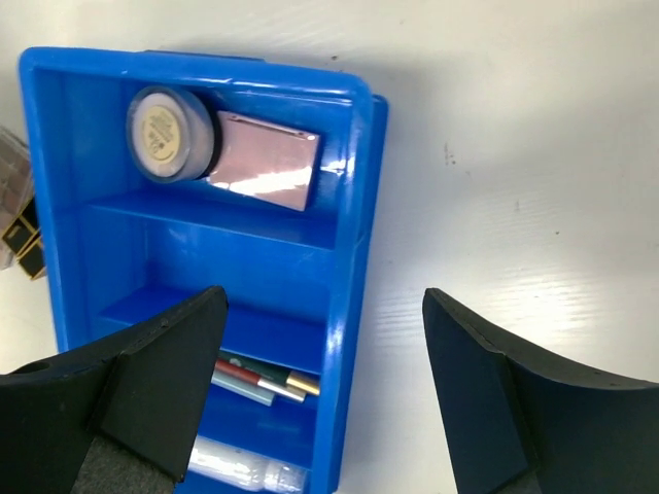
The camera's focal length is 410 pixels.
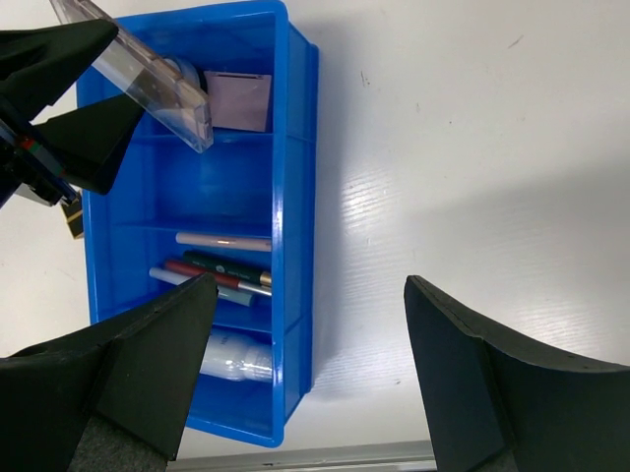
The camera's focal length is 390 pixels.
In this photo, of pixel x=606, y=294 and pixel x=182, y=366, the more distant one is pixel x=606, y=294.
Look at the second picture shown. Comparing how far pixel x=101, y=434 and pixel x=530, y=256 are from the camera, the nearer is pixel x=101, y=434.
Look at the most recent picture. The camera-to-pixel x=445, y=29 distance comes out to 312 mm.
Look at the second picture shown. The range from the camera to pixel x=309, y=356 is 377 mm.
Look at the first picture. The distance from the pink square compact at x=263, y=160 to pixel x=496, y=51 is 156 mm.
